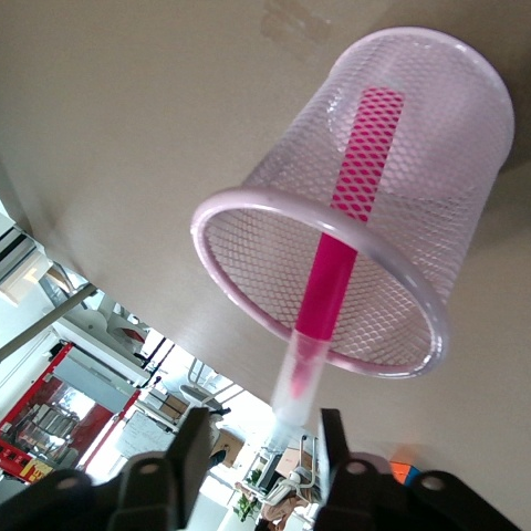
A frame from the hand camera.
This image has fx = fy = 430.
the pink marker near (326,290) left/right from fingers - right by 2.2 cm
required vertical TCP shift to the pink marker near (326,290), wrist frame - up by 5.8 cm
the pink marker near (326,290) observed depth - 14.0 cm
